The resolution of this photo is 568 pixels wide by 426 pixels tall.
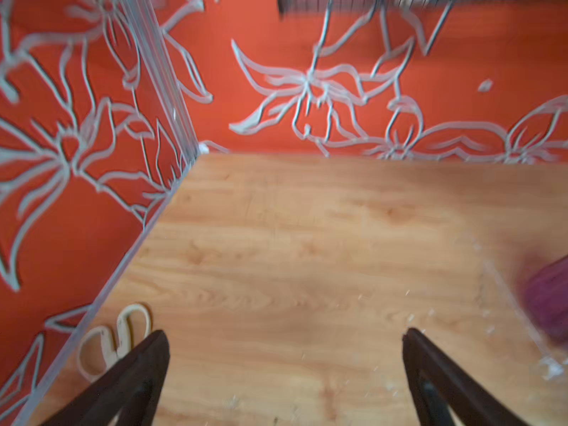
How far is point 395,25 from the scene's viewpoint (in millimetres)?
391

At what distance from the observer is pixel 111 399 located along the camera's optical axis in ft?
0.23

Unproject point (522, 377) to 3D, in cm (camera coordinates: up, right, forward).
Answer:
(-16.3, 25.1, 25.7)

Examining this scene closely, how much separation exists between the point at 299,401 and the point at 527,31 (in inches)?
23.68

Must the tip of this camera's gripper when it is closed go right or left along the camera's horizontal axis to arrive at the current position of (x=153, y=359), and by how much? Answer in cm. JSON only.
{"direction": "left", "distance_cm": 4.8}

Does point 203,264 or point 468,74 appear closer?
point 203,264

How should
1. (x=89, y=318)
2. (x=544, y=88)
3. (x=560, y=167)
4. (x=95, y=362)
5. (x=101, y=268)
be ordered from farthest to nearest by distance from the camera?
(x=560, y=167) > (x=544, y=88) > (x=101, y=268) > (x=89, y=318) > (x=95, y=362)

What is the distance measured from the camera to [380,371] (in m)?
0.27

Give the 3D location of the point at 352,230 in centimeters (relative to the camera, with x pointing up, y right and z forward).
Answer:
(-2.7, 11.4, 40.0)

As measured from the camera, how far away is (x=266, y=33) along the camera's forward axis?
41.4cm

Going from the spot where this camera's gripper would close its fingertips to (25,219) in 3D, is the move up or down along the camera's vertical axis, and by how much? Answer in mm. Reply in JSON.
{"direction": "up", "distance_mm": 41}

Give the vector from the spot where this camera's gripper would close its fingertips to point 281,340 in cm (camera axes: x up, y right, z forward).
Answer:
(-9.8, -0.3, 19.9)

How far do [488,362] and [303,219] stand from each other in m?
0.29

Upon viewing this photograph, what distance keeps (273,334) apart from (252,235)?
0.505 feet

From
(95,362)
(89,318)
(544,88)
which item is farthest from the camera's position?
(544,88)

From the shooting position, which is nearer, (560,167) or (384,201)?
(384,201)

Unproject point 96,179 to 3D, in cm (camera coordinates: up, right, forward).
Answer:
(4.7, -28.4, 35.7)

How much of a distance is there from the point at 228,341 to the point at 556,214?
0.55 meters

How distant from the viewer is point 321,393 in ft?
0.85

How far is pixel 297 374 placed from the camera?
0.27m

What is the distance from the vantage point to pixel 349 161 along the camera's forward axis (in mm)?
532

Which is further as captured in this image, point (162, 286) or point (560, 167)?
point (560, 167)

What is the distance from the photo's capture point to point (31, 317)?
28.8 centimetres

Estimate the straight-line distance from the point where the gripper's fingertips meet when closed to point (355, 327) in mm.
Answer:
238

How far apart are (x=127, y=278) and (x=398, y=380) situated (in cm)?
38.6

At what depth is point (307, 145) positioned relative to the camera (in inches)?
21.75

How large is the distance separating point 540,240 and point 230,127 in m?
0.58
